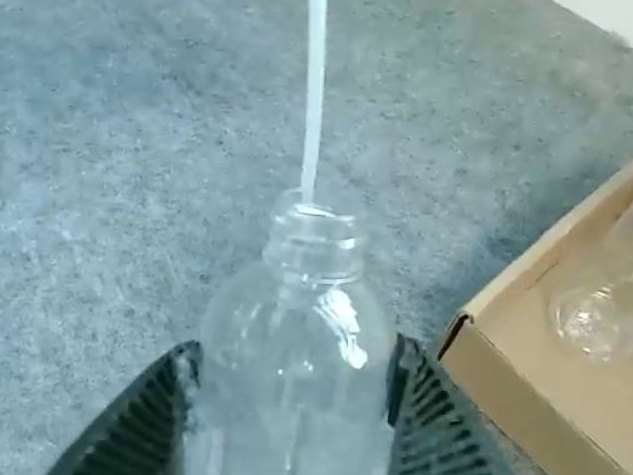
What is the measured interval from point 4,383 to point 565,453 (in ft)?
0.68

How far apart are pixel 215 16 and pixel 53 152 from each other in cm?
15.0

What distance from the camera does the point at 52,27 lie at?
35.1cm

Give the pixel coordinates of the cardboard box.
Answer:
(525, 375)

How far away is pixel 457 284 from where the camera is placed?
265 millimetres

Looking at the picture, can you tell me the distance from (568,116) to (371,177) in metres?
0.14

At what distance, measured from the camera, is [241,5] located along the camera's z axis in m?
0.39

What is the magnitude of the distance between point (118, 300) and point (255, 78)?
166 mm

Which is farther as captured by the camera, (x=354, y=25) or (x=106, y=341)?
(x=354, y=25)

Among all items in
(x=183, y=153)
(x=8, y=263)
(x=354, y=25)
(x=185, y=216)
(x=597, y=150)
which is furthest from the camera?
(x=354, y=25)

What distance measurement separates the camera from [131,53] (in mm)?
344

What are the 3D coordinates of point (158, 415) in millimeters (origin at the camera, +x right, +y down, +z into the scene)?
(-28, 32, 101)

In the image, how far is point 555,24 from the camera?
416 mm

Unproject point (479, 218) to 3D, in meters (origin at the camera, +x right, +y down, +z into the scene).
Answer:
(0.084, -0.010, 0.292)

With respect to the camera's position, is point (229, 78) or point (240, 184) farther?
point (229, 78)

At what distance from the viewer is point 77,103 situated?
1.023ft

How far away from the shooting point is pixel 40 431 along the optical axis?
20.4 cm

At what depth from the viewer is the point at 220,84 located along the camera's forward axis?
1.097 feet
